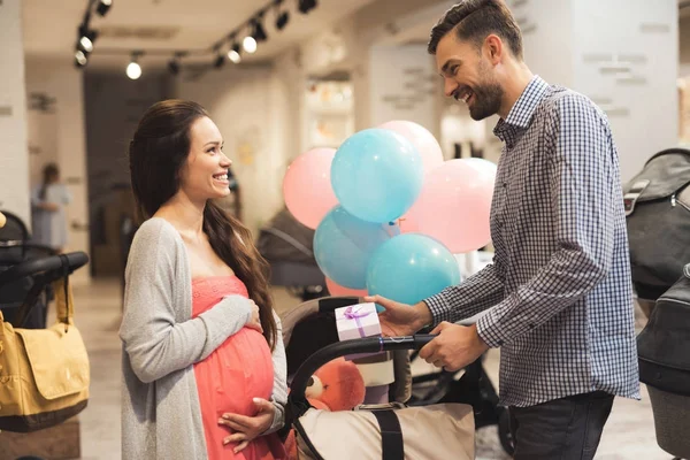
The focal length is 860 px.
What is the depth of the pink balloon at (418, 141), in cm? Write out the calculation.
Edges: (392, 120), (438, 165)
Real size ≈ 26.4 cm
Size in pixels = √((438 − 392)² + (165 − 120)²) = 64 px
Distance from the camera = focal length × real size ÷ size in pixels = 860 × 26.4 ÷ 64 = 354.8 cm
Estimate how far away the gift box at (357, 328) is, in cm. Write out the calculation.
Edges: (353, 304), (365, 357)
Real size ≈ 12.5 cm
Size in pixels = √((365 − 353)² + (357 − 304)²) = 54 px
Distance from the camera = focal length × real size ÷ size in pixels = 860 × 12.5 ÷ 54 = 199.1 cm
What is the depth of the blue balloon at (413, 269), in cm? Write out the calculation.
Edges: (366, 272), (460, 272)
Real size ≈ 31.8 cm
Size in pixels = 460 − 366 = 94 px
Distance from the camera = focal length × real size ÷ size in pixels = 860 × 31.8 ÷ 94 = 290.9 cm
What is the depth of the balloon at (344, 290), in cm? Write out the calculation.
Edges: (325, 282), (367, 295)
Real size ≈ 17.8 cm
Size in pixels = √((367 − 325)² + (295 − 282)²) = 44 px
Distance from the camera = focal length × real size ÷ size in pixels = 860 × 17.8 ÷ 44 = 347.9 cm
